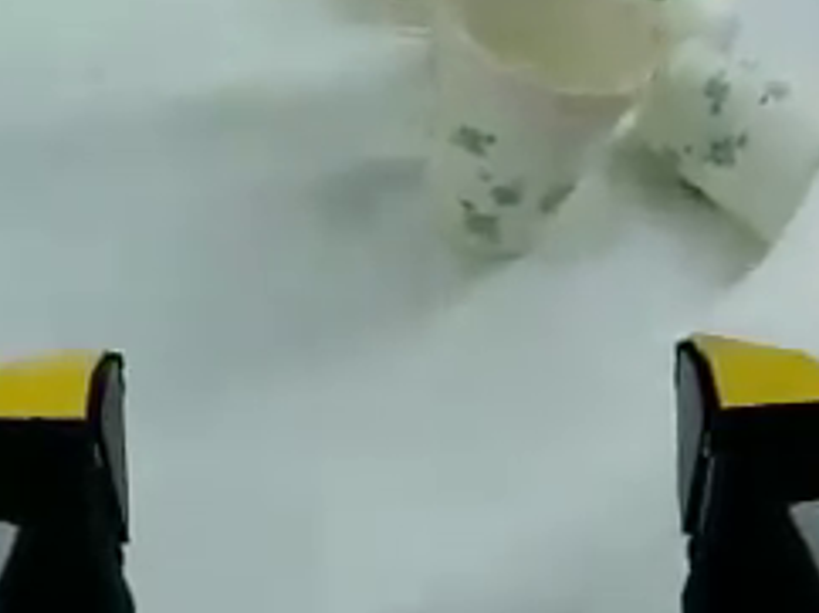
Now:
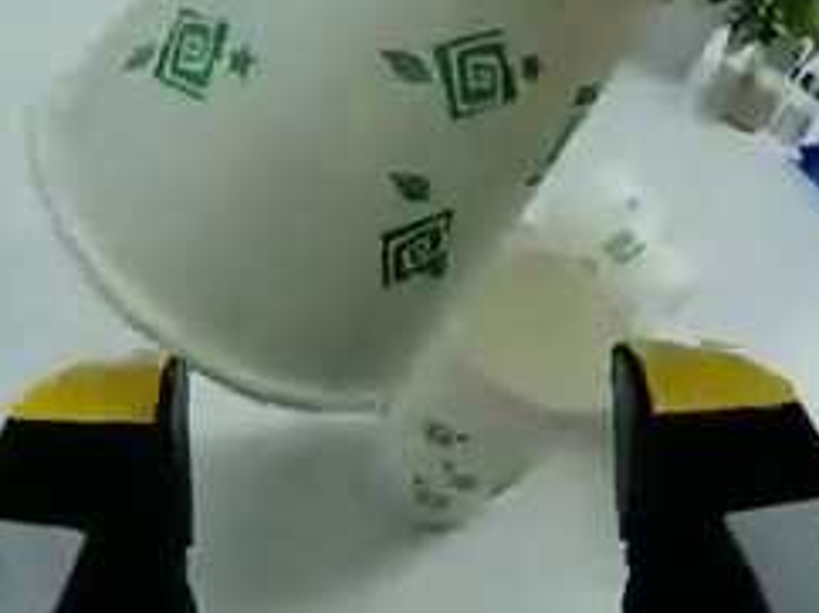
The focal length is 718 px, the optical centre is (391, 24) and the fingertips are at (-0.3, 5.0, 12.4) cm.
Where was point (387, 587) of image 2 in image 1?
[444, 311]
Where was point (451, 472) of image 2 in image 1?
[489, 184]
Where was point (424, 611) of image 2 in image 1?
[485, 336]
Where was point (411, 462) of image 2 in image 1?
[454, 183]
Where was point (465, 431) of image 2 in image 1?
[492, 131]
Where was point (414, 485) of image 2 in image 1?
[462, 211]
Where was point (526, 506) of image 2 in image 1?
[581, 238]
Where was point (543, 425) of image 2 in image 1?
[568, 113]
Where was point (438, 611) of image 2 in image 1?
[499, 336]
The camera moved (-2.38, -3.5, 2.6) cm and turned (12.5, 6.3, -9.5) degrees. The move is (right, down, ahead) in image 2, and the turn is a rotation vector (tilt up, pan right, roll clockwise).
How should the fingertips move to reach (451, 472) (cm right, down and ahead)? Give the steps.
Same point in image 1: (489, 184)
Lens distortion: too large to triangulate
Depth by eye ≈ 19.4 cm
Right of the camera ≈ 1.9 cm
Down from the camera ≈ 14.1 cm
Offset = (right, down, depth) - fingertips = (1.9, 14.1, 19.4) - (-0.3, 5.0, 12.4) = (2.2, 9.1, 7.0) cm
Is that point where the fingertips would close? no
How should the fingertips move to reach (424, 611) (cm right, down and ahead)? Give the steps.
Same point in image 1: (485, 336)
Lens distortion: significant, but it mostly cancels in the depth
With the camera's turn undone = (485, 336) rotated by (-12.5, -6.3, 9.5) degrees = (339, 549)
Shift in x = 339 - 424 = -85 px
Pixels from centre = 339 - 391 = -52 px
Depth = (focal length × move right - pixels from centre × move ahead) / shift = (718 × (-2.38) - (-52) × 2.6) / (-85) = (-1708.84 - (-135.2)) / (-85) = -1573.64 / (-85) = 18.5 cm
Right of the camera ≈ 1.1 cm
Down from the camera ≈ 20.2 cm
Offset = (right, down, depth) - fingertips = (1.1, 20.2, 18.5) - (-0.3, 5.0, 12.4) = (1.4, 15.2, 6.1) cm
Is that point where the fingertips would close? no
